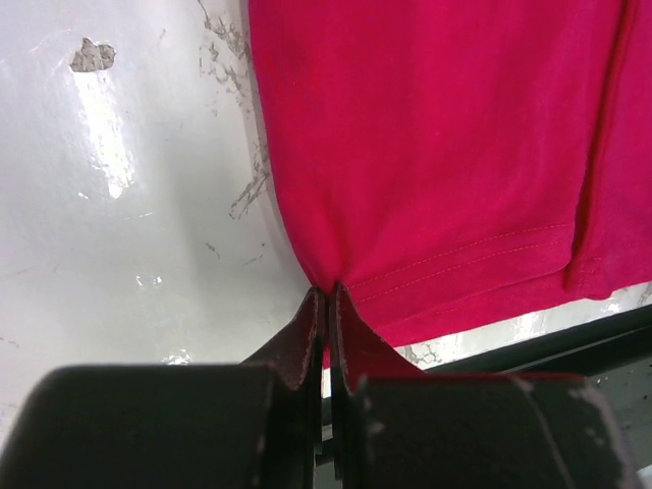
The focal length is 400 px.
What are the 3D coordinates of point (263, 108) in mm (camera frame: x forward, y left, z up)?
(118, 20, 41)

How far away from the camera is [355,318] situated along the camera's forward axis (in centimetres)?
10.9

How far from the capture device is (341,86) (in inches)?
4.79

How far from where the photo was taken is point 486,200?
15.1cm

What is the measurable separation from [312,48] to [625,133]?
135mm

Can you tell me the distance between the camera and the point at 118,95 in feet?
0.351

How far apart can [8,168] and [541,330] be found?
225 mm

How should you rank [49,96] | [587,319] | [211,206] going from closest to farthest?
[49,96] < [211,206] < [587,319]

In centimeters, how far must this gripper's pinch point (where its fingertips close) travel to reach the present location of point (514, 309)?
9.2

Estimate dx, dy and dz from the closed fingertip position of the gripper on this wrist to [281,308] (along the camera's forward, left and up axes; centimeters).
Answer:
(0.0, 1.7, -0.5)

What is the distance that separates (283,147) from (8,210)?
0.079 m

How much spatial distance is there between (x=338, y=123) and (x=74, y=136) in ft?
0.246

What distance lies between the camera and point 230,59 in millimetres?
112

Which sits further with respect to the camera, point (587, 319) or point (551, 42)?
point (587, 319)

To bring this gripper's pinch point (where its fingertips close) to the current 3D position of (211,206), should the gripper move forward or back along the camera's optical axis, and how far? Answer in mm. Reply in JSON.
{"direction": "back", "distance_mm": 23}

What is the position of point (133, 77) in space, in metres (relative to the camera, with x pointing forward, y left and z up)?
(0.106, 0.053, 0.045)

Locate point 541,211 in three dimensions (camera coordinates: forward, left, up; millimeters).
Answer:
(163, -86, 14)

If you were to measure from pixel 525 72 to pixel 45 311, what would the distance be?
0.177m

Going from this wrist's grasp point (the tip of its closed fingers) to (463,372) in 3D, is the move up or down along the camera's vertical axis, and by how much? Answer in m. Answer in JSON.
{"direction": "down", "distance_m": 0.044}

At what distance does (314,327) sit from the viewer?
4.02 inches

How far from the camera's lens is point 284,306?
149mm

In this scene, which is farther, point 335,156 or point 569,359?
point 569,359

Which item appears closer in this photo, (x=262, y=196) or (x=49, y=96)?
(x=49, y=96)

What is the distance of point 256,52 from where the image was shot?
111mm

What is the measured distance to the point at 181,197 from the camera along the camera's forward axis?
0.402 ft

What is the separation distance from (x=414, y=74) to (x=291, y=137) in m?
0.044

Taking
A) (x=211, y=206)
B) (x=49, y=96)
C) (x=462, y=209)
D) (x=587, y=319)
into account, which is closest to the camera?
(x=49, y=96)
